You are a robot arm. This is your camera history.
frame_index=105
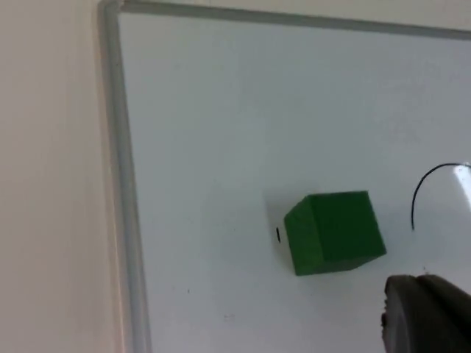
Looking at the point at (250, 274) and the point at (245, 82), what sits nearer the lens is the point at (250, 274).
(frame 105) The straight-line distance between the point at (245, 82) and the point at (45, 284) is 23.9 centimeters.
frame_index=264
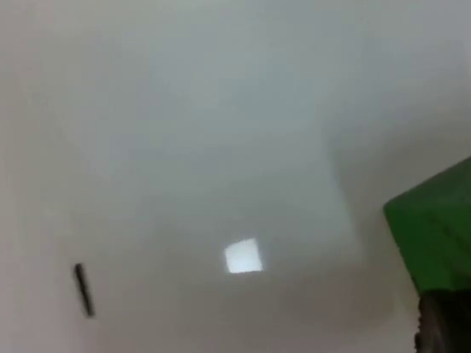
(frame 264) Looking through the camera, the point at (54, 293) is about 11.8 centimeters away.
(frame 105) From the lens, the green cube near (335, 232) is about 31.0 centimeters away.
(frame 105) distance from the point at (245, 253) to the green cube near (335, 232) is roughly 7.1 centimeters
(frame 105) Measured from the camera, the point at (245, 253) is 34.2 centimeters away.
